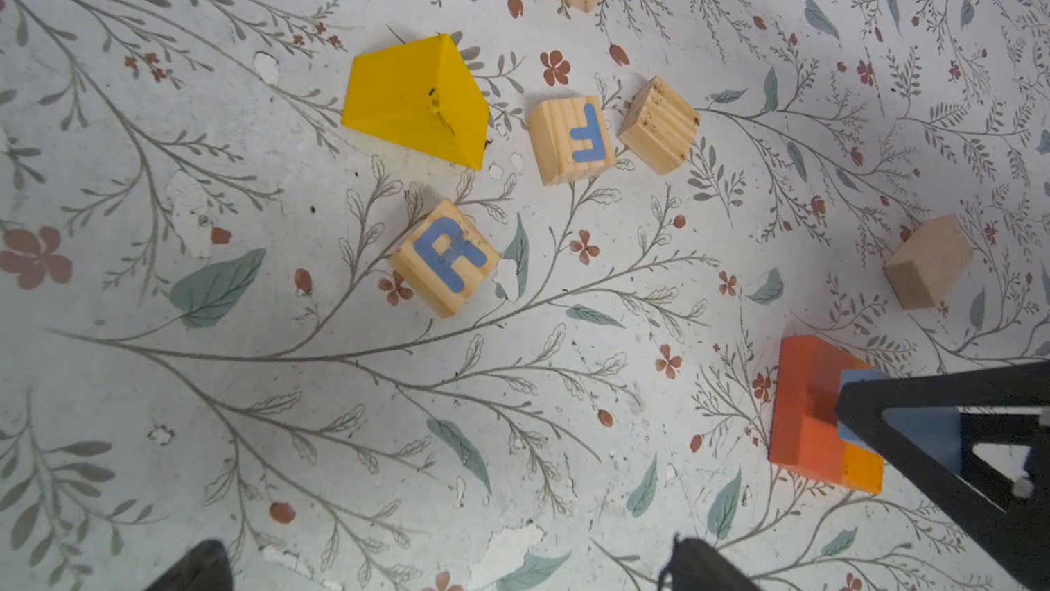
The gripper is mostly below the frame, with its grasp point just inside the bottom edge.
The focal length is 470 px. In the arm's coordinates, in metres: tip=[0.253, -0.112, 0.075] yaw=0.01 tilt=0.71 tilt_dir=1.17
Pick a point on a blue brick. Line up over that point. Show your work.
Blue brick: pixel (923, 424)
Where the gripper would land: (383, 495)
Error right in the picture ≈ 0.224 m
Error up in the picture ≈ 0.019 m
Picture right, in the arm's axes = (cos(yaw), sin(yaw)) = (cos(0.01), sin(0.01)) = (1.000, 0.010)
Picture up, in the arm's axes = (-sin(yaw), cos(yaw)) = (-0.010, 1.000)
Move = error right · picture right + error up · picture up = 0.224 · (1.000, 0.010) + 0.019 · (-0.010, 1.000) = (0.224, 0.021) m
Goal = tip + move = (0.253, -0.112) + (0.224, 0.021) = (0.477, -0.091) m
Distance to move = √(0.224² + 0.021²) = 0.225 m
Lined up before the move (within 0.02 m)? 0.225 ≥ 0.02, so no
